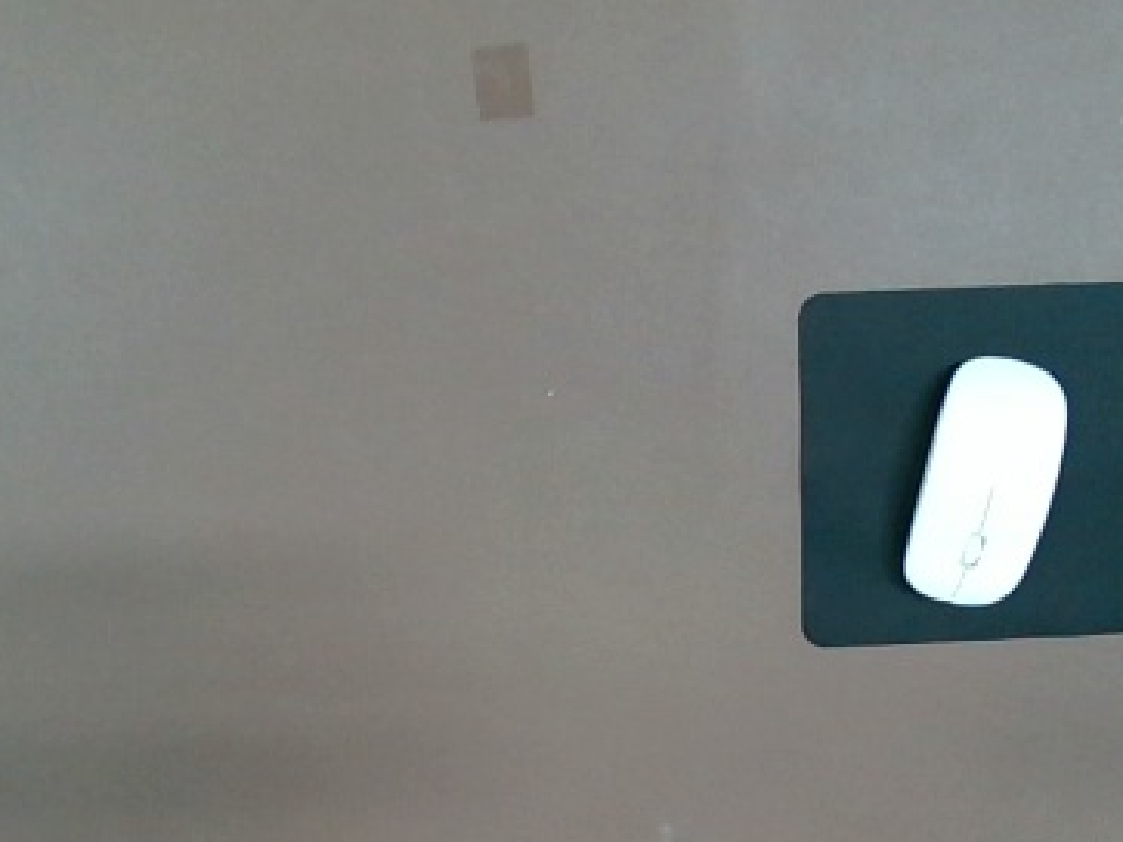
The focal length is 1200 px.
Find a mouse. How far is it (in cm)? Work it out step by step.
Position in the image: (1003, 422)
Endpoints: (957, 605), (1020, 360)
Size in pixels = √((1020 - 957)² + (605 - 360)²) = 253 px
Actual size ≈ 11.2 cm
Distance from the camera = focal length · actual size / size in pixels = 1200 · 11.2 / 253 = 53.1 cm
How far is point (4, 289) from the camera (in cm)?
52.4
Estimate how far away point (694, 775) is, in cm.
57.4
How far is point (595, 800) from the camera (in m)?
0.575
